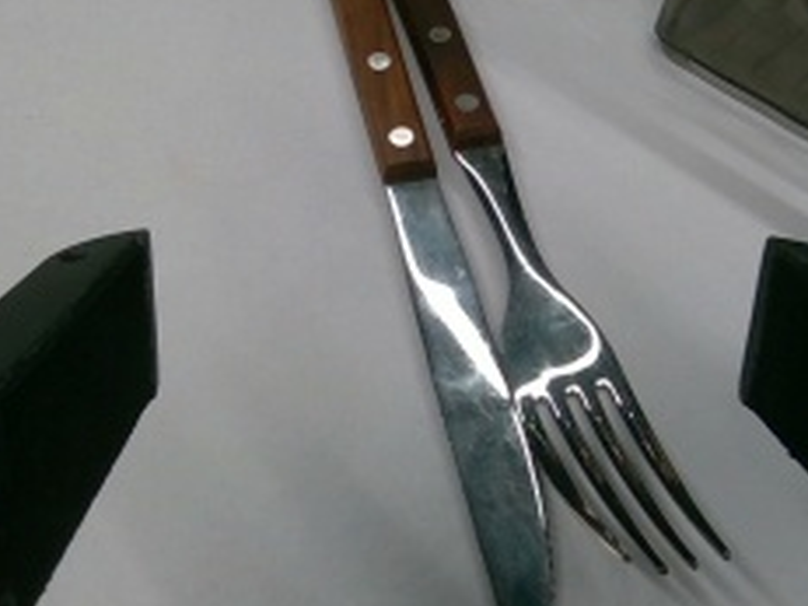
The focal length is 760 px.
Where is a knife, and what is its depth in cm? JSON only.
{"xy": [484, 432], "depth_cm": 14.6}
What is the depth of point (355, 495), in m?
0.141
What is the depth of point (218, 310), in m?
0.167
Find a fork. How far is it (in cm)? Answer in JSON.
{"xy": [561, 366], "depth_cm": 15.3}
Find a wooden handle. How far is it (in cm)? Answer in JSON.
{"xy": [365, 29], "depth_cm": 20.7}
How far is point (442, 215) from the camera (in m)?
0.177
